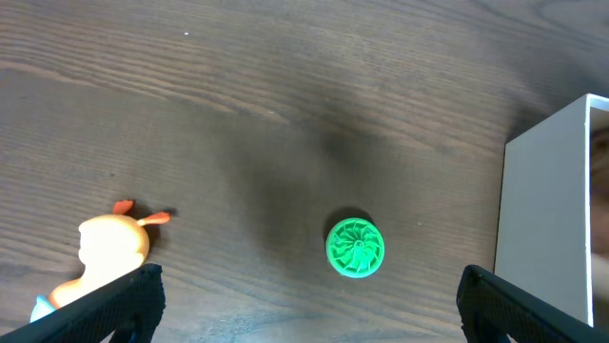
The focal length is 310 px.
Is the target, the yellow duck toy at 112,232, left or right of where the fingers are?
left
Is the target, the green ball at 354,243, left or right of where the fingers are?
right
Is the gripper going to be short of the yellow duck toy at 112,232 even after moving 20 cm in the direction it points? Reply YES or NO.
NO
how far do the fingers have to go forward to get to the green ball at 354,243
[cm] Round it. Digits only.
14
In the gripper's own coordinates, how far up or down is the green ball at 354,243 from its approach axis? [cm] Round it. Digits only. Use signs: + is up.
-10
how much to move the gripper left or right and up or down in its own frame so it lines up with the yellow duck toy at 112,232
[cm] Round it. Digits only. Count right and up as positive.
-16, -8
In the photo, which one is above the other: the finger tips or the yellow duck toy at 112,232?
the yellow duck toy at 112,232
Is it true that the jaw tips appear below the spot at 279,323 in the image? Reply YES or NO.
NO
